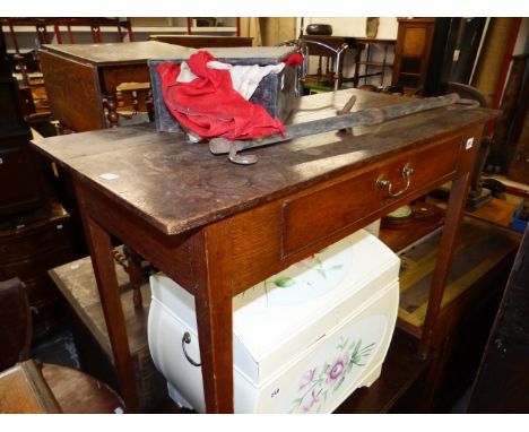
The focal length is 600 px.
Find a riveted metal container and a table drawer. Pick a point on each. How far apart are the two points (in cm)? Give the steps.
Riveted metal container: at (262, 95), depth ≈ 131.5 cm
Table drawer: at (366, 195), depth ≈ 132.9 cm
Offset in the image plane ≈ 31.5 cm
Depth offset = 132.9 - 131.5 = 1.4 cm
Distance = sqrt(offset in the image plane^2 + depth offset^2) = sqrt(31.5^2 + 1.4^2) = 31.5 cm
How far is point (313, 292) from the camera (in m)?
1.46
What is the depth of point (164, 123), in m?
1.42
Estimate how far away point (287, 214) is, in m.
1.15
